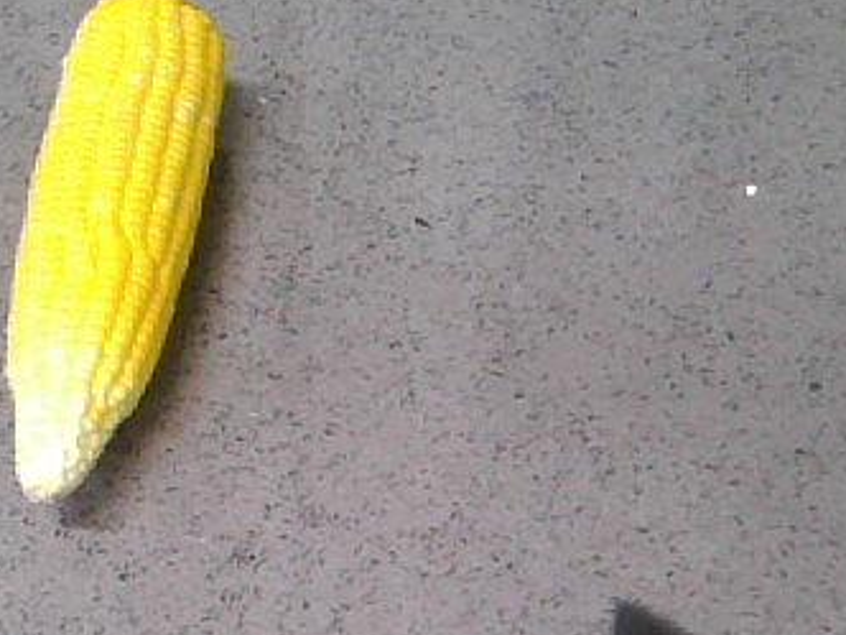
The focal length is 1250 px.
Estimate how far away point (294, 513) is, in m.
0.333
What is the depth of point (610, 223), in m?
0.398
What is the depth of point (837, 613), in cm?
31.1
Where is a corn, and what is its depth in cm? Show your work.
Location: (115, 195)
Edges: (24, 228), (185, 264)
Size in the image = √((185 - 24)² + (264 - 228)²) = 165 px
Actual size ≈ 4.5 cm
Distance = focal length × actual size / size in the image = 1250 × 4.5 / 165 = 34.1 cm
